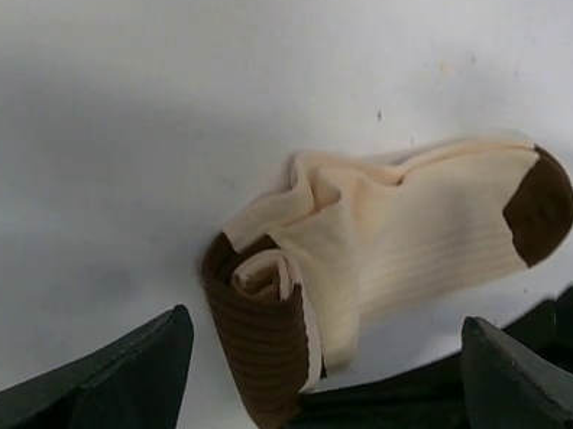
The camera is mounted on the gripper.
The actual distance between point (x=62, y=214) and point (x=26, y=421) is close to 11.8 centimetres.
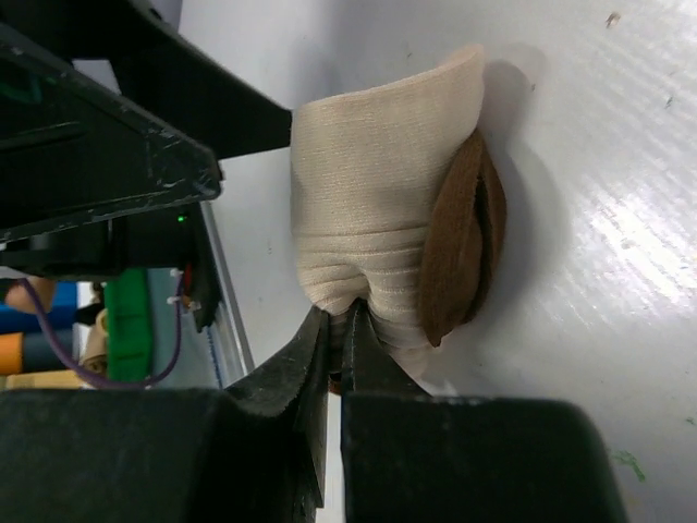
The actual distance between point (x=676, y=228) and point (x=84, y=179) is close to 14.4 centimetres.
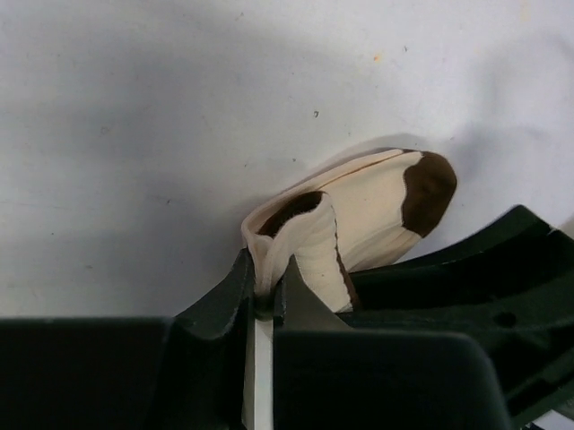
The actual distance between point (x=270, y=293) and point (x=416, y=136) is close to 15.8 centimetres.
